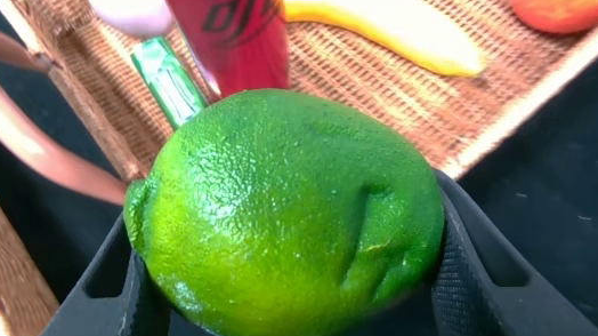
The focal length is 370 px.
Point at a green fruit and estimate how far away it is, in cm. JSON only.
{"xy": [285, 215], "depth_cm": 6.8}
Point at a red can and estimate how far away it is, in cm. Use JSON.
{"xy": [229, 17], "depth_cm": 15.2}
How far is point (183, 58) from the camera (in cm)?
26.7
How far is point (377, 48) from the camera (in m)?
0.267
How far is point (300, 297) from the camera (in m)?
0.067
